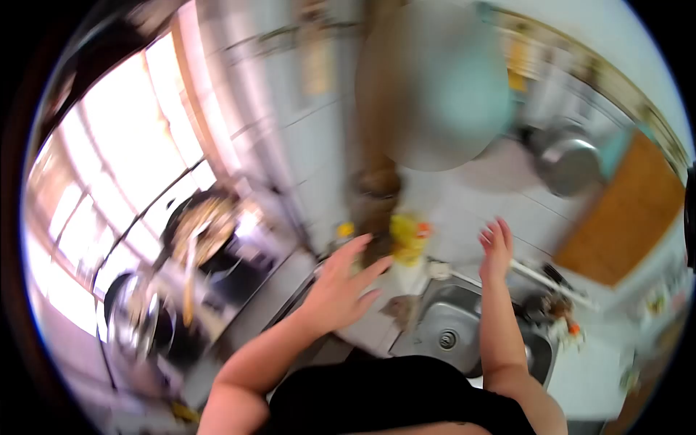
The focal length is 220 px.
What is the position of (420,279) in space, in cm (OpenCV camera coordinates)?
(22.8, 24.6, 85.0)

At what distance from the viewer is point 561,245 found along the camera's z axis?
506 mm

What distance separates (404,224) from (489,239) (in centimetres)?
31.1

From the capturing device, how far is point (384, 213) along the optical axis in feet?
2.031

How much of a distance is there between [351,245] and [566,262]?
2.395ft

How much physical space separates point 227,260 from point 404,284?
0.661 m

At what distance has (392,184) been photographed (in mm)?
547

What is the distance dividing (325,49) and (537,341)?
4.167 ft

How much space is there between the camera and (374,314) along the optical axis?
75.4cm

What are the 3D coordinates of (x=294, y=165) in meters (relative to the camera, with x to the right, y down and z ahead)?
(-0.154, -0.116, 0.470)

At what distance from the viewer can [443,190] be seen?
0.580 meters

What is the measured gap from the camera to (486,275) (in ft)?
1.271

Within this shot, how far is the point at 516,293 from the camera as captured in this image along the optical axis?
660 mm

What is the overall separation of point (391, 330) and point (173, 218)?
907 millimetres

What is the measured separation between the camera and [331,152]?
0.546m

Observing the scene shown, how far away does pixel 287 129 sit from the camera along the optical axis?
41.2 cm

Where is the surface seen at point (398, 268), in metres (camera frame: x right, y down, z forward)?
(0.136, 0.199, 0.850)
